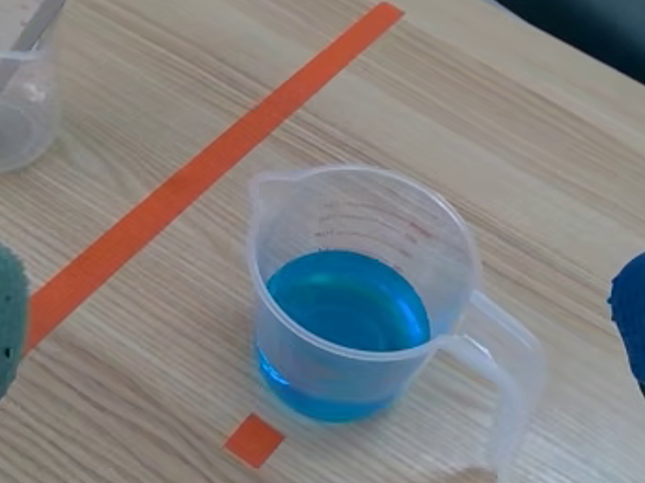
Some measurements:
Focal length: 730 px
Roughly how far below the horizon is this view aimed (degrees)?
52°
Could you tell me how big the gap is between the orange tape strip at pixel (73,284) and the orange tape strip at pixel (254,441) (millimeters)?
96 mm
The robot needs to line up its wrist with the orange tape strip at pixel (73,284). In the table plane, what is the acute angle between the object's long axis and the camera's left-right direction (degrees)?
57°
